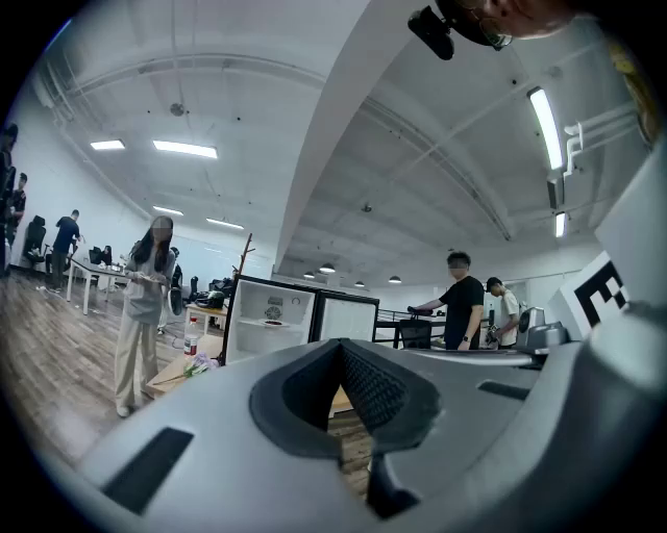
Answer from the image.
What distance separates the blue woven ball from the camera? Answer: This photo doesn't show any blue woven ball.
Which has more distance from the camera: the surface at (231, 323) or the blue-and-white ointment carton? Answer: I can't tell, because I don't see any blue-and-white ointment carton.
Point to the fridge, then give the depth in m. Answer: (270, 318), 0.85 m
